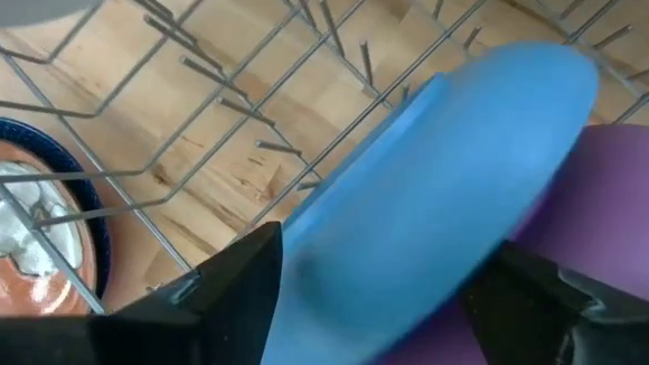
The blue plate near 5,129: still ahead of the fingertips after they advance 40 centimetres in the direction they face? no
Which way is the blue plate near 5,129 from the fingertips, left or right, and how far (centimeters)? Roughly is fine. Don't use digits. left: thirty-one centimetres
